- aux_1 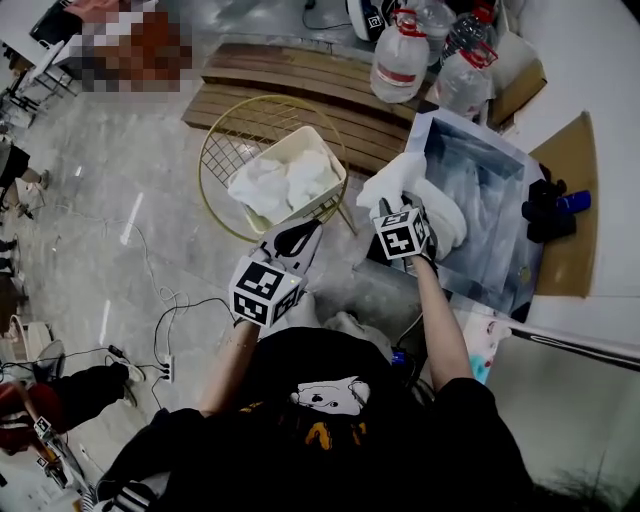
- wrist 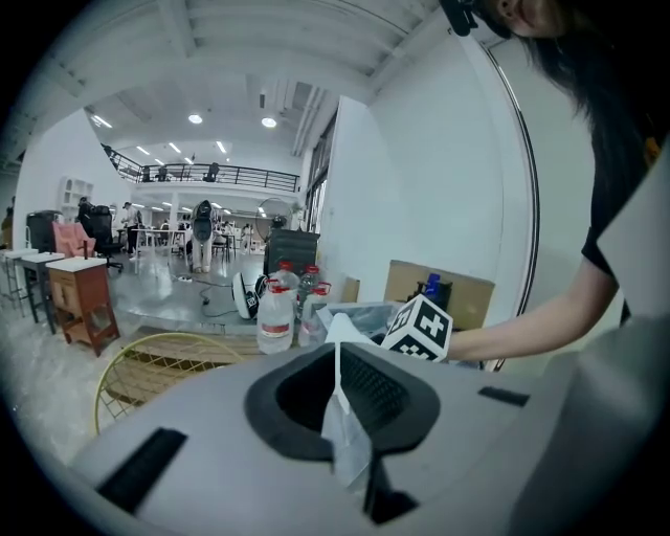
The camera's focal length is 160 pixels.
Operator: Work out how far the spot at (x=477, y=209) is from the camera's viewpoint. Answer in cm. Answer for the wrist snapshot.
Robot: about 48.9 cm
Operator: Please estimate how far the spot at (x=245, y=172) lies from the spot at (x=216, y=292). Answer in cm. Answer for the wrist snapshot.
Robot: about 602.2 cm
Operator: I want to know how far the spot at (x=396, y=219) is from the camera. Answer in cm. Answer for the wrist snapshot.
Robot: about 96.4 cm
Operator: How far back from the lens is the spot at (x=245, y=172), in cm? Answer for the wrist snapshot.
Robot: about 542.2 cm
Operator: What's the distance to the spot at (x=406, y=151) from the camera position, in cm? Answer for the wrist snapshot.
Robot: about 85.4 cm
